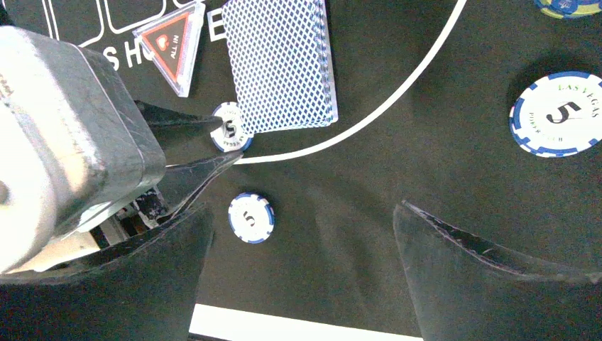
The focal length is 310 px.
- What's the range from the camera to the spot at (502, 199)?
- About 6.8 inches
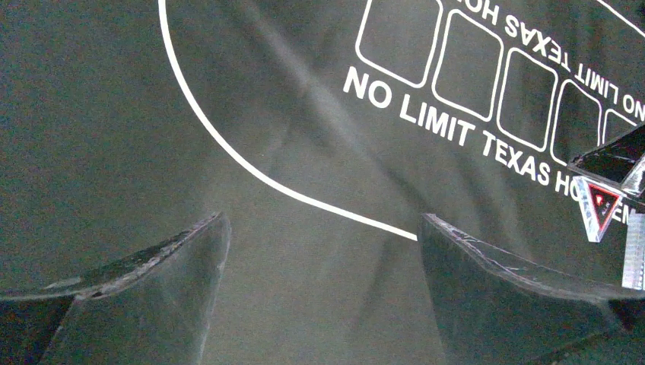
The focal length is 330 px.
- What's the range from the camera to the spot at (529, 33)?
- About 13.4 inches
